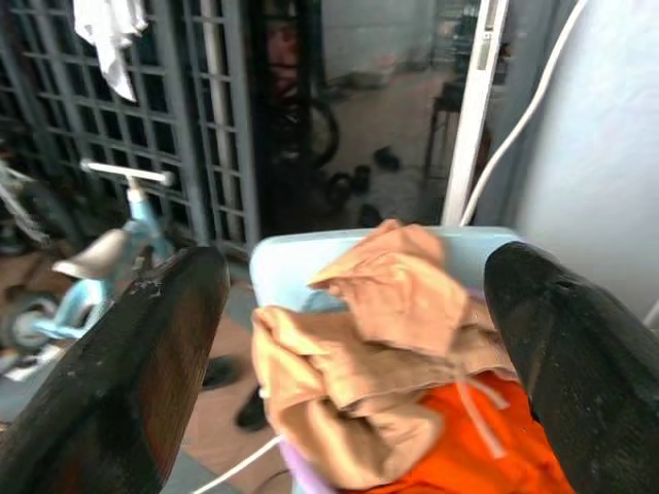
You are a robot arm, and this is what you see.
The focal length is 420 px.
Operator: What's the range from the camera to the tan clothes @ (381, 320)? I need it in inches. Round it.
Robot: It's roughly 18 inches from the lens.
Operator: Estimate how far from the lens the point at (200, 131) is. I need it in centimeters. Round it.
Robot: I'd say 122 centimeters.
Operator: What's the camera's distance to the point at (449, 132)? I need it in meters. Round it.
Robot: Maybe 1.02 meters.
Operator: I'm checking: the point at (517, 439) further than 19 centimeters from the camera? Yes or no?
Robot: yes
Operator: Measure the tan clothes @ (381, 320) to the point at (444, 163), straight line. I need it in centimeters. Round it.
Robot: Close to 71 centimeters.
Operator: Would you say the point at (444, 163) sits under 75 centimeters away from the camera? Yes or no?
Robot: no
